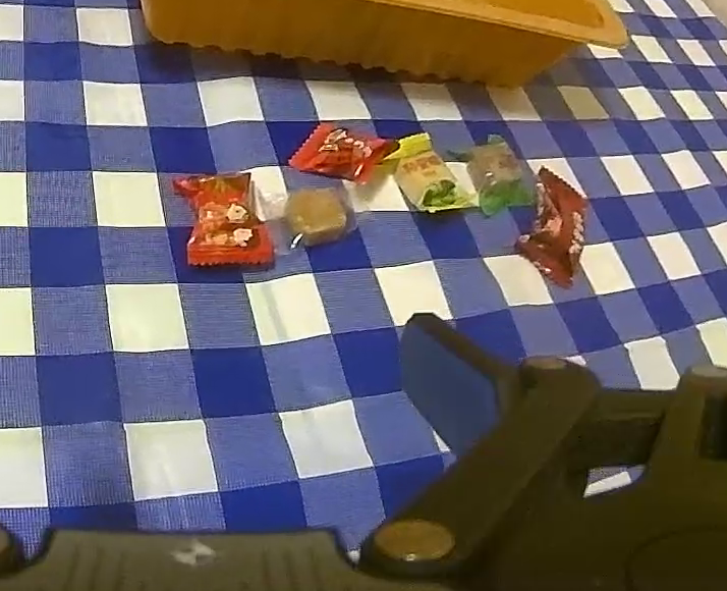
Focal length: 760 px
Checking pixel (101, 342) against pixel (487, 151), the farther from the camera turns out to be pixel (487, 151).
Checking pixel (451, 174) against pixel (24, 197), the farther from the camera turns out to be pixel (451, 174).
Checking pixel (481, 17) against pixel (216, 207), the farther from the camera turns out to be pixel (481, 17).
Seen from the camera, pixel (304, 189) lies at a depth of 312 mm.
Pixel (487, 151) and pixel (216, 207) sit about 141 mm from each other.
